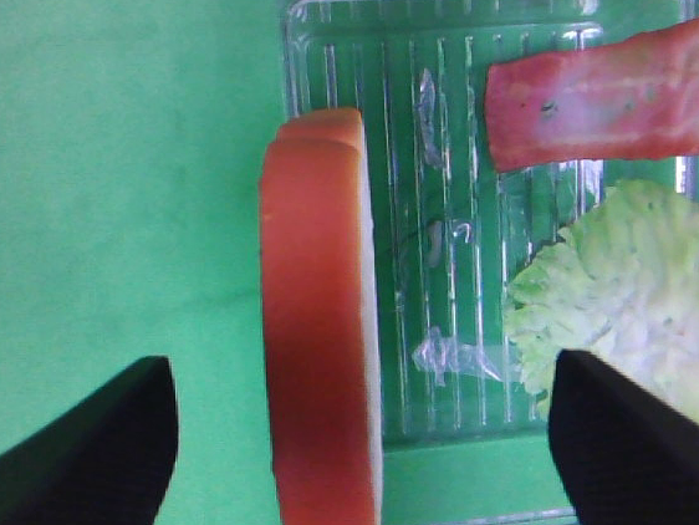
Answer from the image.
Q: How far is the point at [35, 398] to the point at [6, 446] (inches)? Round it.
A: 1
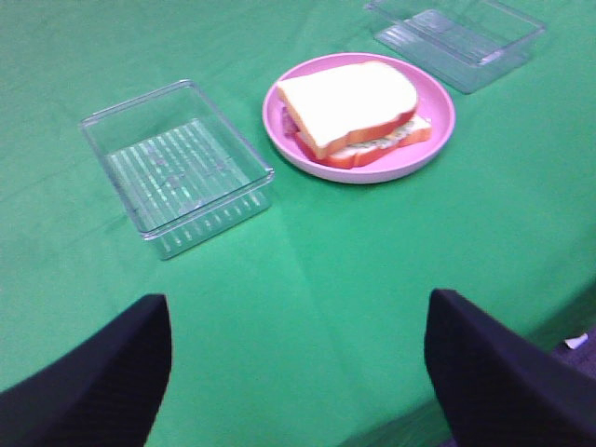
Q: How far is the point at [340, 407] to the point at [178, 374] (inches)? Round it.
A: 5
